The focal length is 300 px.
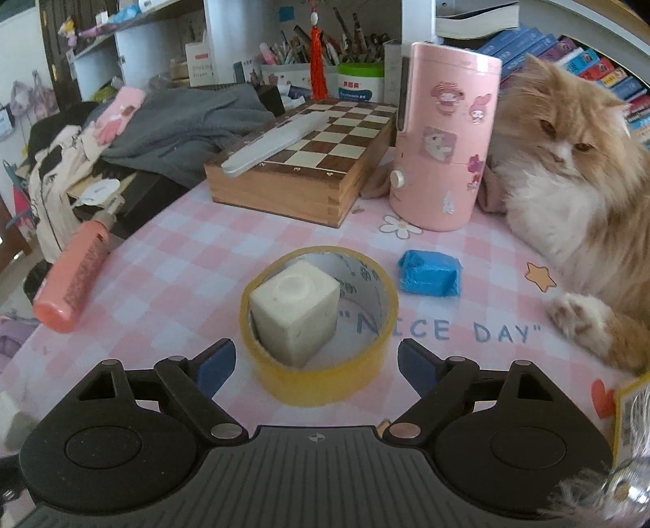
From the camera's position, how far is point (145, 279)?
9.17 inches

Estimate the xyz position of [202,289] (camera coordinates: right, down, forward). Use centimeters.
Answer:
(-8.6, 1.5, 22.2)

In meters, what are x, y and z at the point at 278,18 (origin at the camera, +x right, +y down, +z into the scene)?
(-0.091, -0.633, 0.567)

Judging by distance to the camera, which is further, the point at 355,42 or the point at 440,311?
the point at 355,42

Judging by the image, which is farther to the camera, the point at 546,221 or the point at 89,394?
the point at 546,221

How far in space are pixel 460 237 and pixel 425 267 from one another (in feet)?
0.283

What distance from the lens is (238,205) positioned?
297 mm

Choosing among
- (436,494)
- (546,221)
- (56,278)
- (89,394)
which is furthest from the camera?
(546,221)

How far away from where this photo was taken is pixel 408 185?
9.78 inches

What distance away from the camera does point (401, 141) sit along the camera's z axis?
9.16 inches

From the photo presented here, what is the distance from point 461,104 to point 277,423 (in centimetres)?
24.1

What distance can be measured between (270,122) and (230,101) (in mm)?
71

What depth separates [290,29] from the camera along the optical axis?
1.871ft

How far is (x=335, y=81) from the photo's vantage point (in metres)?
0.456

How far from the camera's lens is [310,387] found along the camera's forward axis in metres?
0.140

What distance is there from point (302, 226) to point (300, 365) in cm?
13.8

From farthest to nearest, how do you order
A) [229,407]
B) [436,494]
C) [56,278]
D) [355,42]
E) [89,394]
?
[355,42] > [56,278] > [229,407] > [89,394] > [436,494]

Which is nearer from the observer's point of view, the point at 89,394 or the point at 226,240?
the point at 89,394

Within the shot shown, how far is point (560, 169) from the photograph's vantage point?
0.203 metres

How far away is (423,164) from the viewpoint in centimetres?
22.4

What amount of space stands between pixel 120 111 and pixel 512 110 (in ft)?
2.012

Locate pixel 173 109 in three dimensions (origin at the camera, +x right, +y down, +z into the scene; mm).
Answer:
(-224, -255, 395)

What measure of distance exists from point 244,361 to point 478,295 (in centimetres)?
17.4
